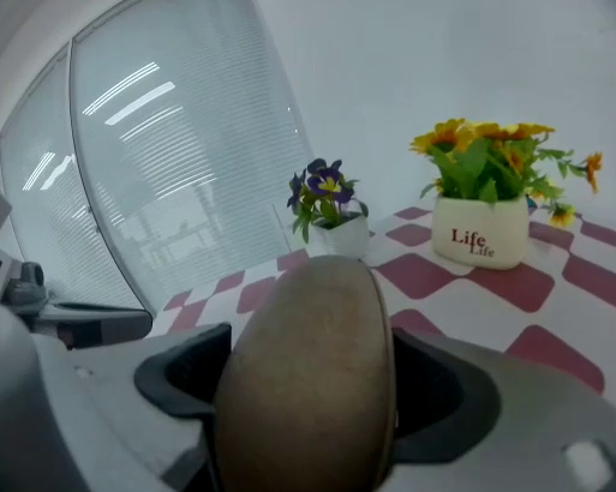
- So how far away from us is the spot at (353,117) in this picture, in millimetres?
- 629 mm, roughly.
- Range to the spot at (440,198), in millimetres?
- 183 mm or so.
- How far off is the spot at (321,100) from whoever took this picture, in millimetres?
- The depth is 628 mm.
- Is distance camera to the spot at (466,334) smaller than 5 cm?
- no
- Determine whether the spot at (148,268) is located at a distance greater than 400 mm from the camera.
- yes
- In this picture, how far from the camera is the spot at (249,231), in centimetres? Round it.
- Roughly 79 cm.
